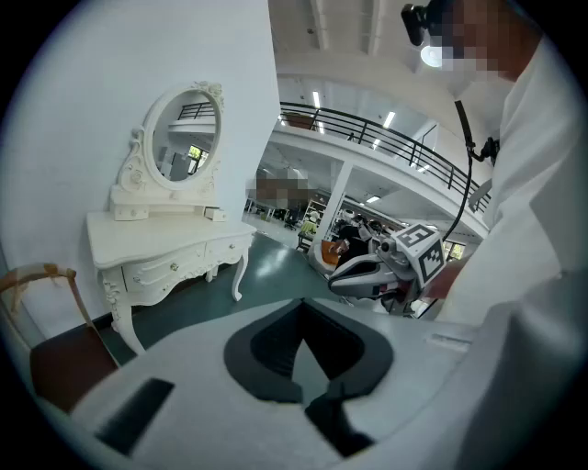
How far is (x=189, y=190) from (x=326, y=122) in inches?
136.72

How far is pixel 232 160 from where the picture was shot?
106.9 cm

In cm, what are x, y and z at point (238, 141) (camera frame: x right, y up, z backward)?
(-50.2, 80.8, -101.3)

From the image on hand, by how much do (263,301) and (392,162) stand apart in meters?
3.590

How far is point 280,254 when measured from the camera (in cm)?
295.9

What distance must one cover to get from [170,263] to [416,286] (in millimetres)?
767

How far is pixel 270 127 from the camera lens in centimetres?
131.1

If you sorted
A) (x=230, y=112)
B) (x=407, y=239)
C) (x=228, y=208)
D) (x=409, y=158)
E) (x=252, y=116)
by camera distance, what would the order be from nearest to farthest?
(x=407, y=239) → (x=230, y=112) → (x=252, y=116) → (x=228, y=208) → (x=409, y=158)

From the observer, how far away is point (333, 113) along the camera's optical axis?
271.2cm

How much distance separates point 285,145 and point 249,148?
2.392 meters

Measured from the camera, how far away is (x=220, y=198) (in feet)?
3.831

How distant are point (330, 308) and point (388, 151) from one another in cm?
401.7

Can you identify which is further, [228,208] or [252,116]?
[228,208]

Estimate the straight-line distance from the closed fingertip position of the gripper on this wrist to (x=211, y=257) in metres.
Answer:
0.782

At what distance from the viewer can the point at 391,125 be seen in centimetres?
307.9

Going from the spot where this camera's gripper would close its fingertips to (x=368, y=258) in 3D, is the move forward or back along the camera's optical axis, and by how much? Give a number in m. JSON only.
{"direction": "forward", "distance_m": 0.124}

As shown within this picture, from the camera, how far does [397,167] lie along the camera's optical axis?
2498 millimetres

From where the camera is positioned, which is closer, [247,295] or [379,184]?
[247,295]

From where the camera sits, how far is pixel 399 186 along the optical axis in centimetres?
270.2

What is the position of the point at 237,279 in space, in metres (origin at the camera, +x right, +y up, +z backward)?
(-0.522, -0.391, -1.138)

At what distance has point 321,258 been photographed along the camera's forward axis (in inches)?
110.78

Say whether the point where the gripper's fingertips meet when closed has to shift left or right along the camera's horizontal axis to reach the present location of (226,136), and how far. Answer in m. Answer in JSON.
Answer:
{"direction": "left", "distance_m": 0.544}

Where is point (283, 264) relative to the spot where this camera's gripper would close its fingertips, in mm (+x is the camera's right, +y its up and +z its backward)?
(-255, -498, -2427)

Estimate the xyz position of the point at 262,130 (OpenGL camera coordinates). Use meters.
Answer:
(-0.359, 1.092, -1.226)

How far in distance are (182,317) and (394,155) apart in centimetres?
462.5

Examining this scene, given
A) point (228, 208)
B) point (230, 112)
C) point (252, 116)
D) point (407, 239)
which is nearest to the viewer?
point (407, 239)
